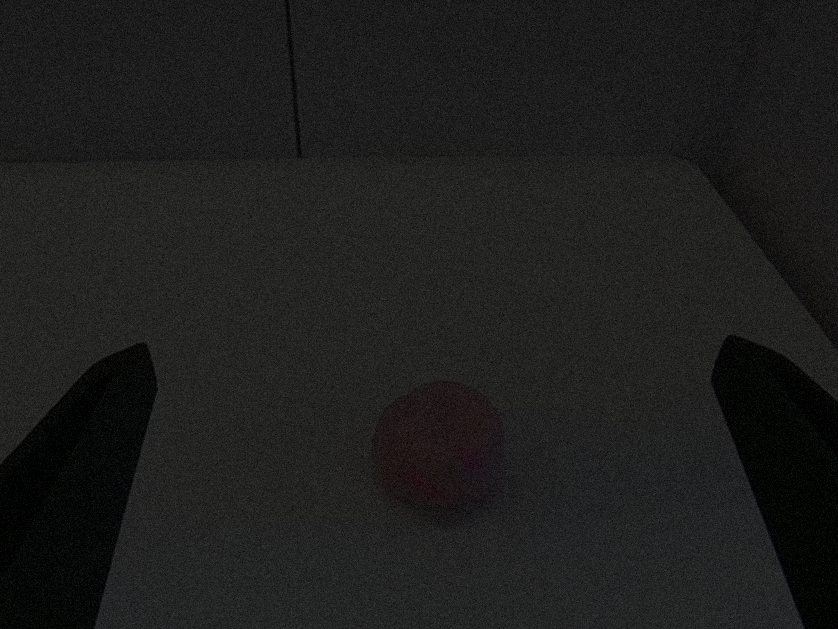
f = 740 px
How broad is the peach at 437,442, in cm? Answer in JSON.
{"result_cm": 6.3}

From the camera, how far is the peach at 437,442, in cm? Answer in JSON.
{"result_cm": 33.9}

